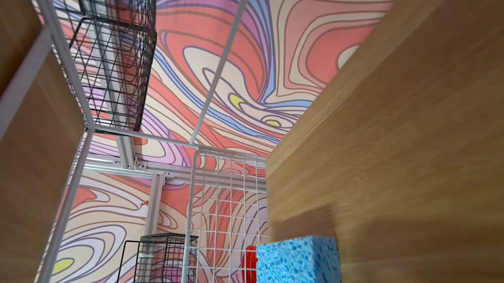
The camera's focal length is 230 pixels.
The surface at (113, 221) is twenty-three centimetres above the shelf.
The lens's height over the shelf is eight centimetres.
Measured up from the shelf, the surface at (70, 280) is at twenty-nine centimetres.
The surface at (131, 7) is sixteen centimetres above the shelf.
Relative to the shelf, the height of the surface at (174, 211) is eight centimetres.
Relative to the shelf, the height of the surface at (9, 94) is fifteen centimetres.
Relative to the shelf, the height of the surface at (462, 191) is zero centimetres.
